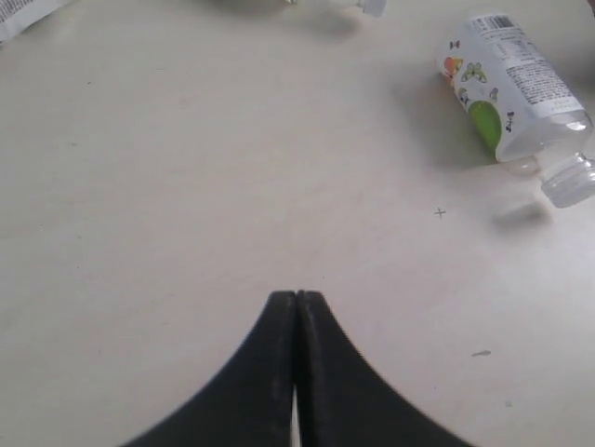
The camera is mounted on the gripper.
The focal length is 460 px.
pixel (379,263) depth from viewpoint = 33.0 centimetres
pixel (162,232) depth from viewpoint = 31.4 centimetres
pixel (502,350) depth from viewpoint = 31.2 centimetres
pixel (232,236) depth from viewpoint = 32.1 centimetres
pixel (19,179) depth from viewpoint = 31.7 centimetres
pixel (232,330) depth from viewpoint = 28.9 centimetres
